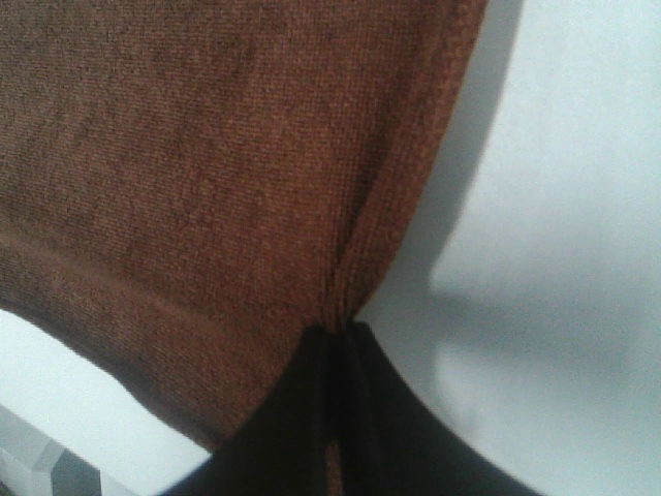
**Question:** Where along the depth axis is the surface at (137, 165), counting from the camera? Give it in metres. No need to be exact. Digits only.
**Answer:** 0.17

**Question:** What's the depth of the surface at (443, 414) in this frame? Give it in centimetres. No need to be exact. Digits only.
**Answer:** 14

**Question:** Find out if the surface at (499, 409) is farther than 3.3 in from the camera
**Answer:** Yes

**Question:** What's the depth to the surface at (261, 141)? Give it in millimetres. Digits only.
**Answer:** 145

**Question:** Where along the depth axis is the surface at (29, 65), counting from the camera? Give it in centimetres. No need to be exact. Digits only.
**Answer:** 18

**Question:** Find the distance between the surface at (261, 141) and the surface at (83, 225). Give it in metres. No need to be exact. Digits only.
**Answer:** 0.08

